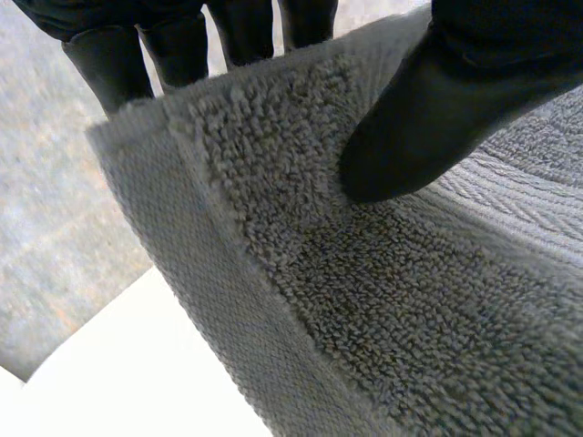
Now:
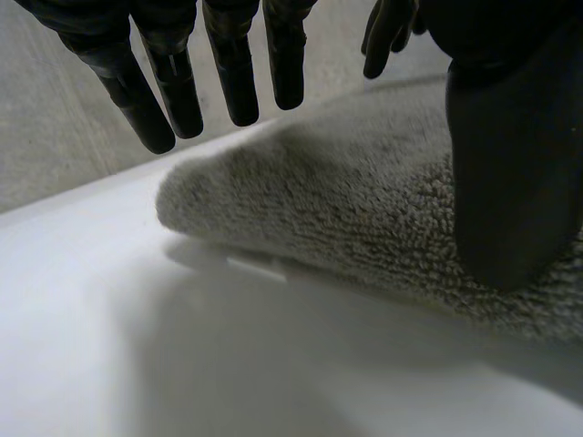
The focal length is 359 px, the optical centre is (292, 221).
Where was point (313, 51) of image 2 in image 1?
out of view
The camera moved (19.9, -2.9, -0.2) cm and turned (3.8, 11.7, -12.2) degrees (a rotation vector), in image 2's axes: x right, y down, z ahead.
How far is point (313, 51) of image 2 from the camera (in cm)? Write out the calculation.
Same point in image 1: out of view, so can't triangulate
Estimated depth ≈ 77.2 cm
